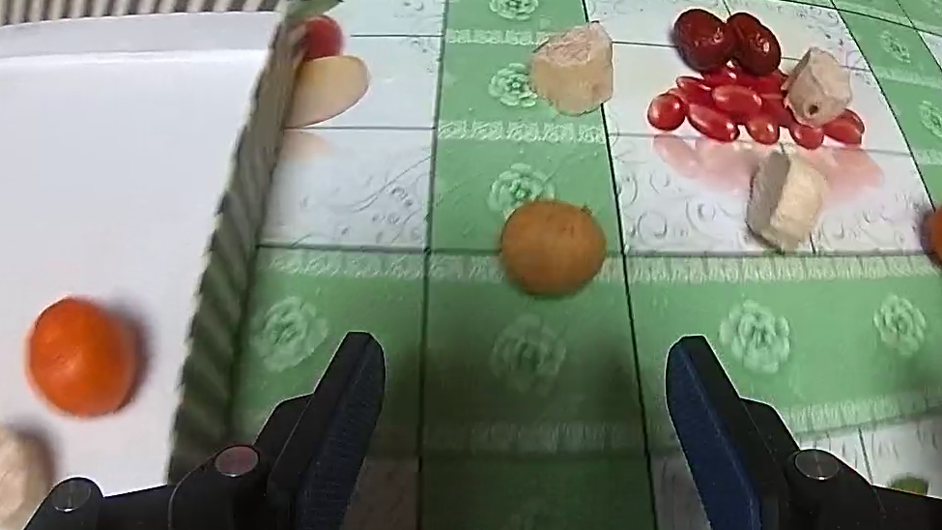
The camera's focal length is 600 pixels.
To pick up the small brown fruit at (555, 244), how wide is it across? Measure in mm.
28
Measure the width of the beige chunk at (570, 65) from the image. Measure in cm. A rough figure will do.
3
